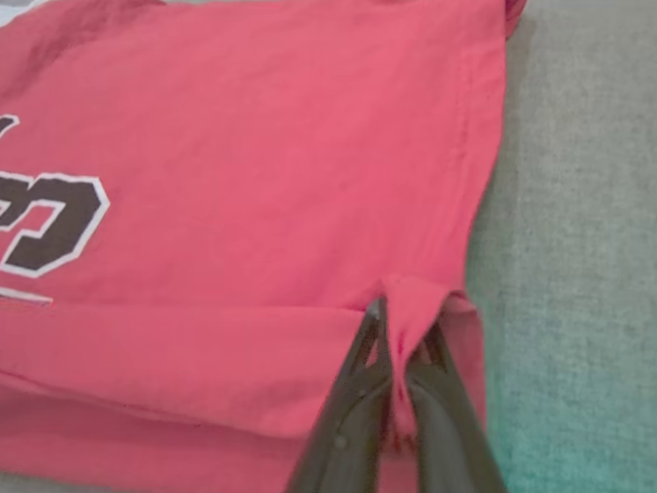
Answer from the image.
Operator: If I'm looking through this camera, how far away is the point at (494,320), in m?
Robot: 0.119
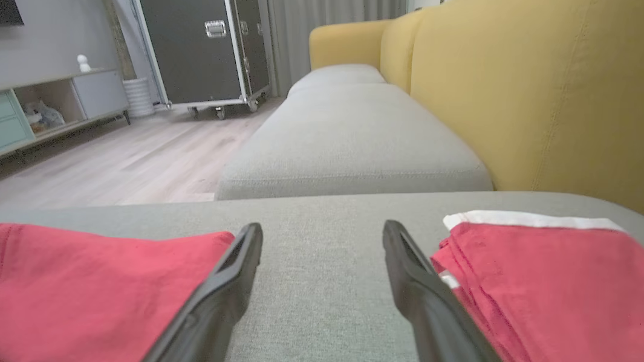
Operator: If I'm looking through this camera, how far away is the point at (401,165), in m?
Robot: 0.566
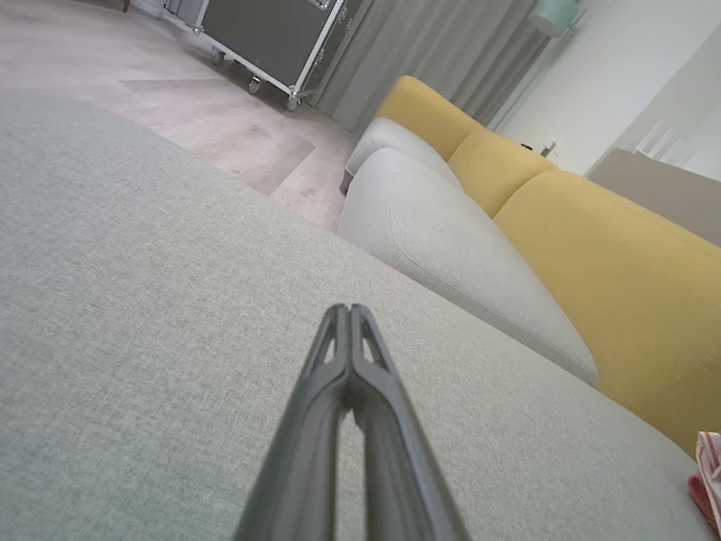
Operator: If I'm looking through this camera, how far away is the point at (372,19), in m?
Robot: 3.127
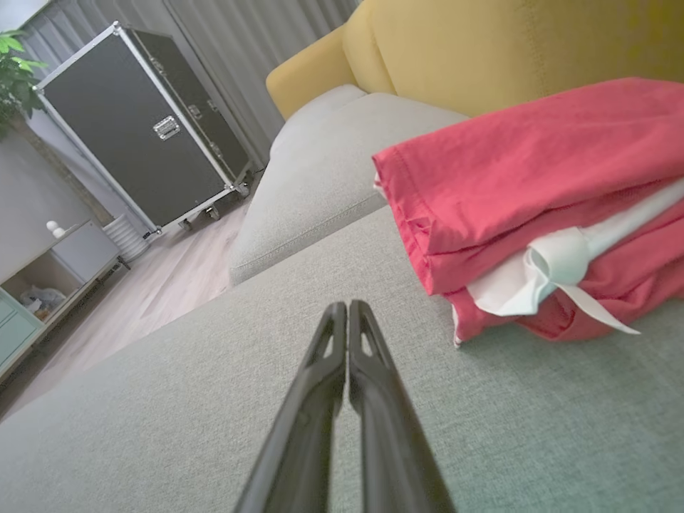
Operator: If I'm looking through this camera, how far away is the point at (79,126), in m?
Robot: 2.352
